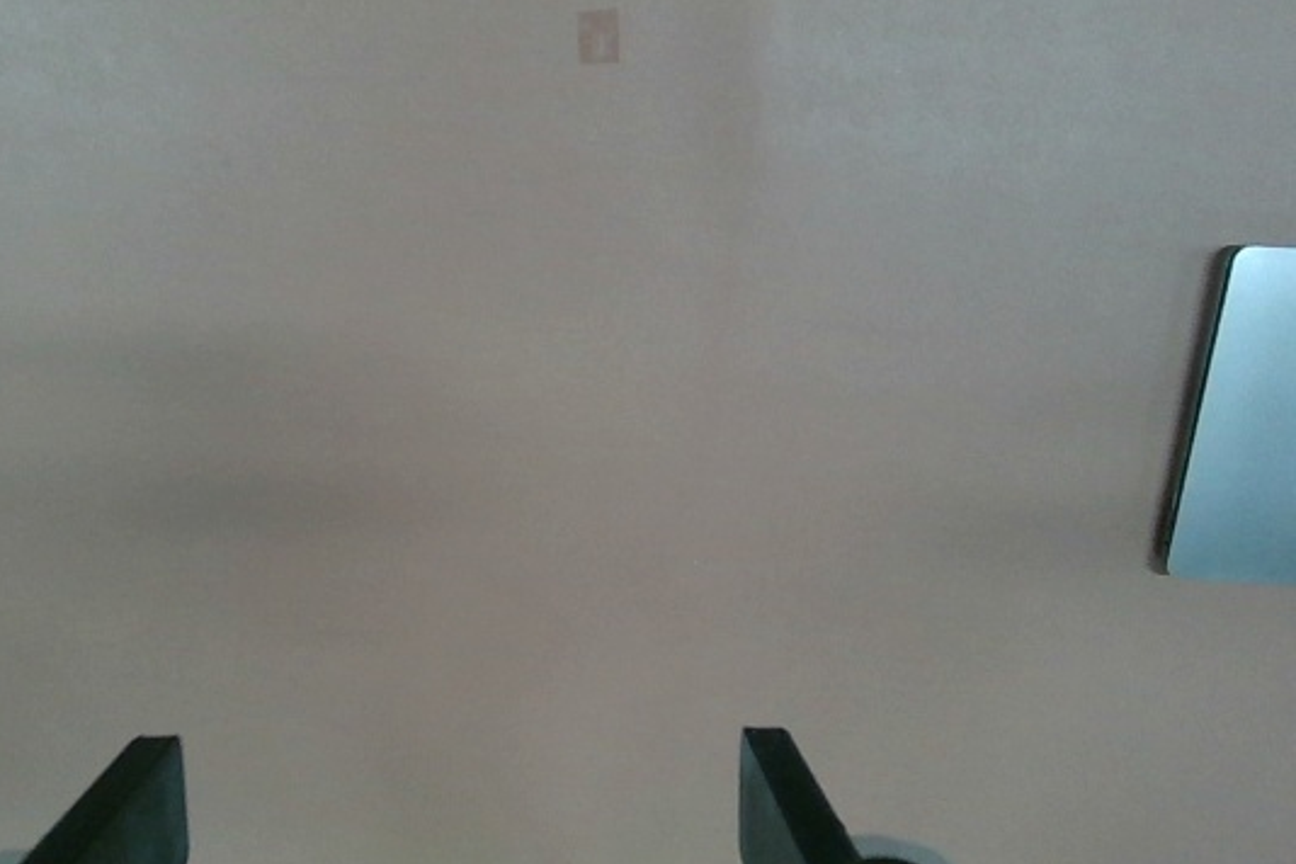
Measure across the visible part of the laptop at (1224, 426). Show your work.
Actual size ≈ 21.1 cm
Endpoints: (1224, 248), (1224, 581)
Size in the image = 581 - 248 = 333 px
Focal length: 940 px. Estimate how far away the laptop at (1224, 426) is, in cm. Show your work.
Depth = focal length * actual size / size in the image = 940 * 21.1 / 333 = 59.6 cm
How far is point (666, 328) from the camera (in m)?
0.580
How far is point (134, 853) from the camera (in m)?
0.130
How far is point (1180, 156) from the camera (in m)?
0.545
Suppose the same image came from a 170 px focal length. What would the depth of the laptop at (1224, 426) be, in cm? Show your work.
Depth = focal length * actual size / size in the image = 170 * 21.1 / 333 = 10.8 cm
